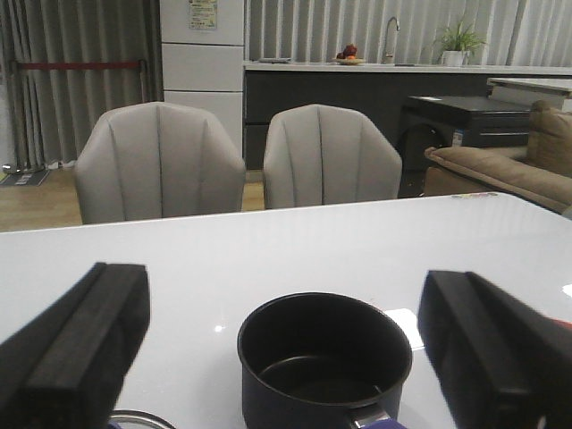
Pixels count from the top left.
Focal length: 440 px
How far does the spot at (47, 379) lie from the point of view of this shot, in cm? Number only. 6.9
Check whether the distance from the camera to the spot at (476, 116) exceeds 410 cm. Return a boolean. false
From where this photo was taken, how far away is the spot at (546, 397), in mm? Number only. 71
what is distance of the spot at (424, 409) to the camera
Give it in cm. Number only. 46.0
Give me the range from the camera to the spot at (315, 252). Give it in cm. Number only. 80.4
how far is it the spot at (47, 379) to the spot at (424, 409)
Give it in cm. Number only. 47.3
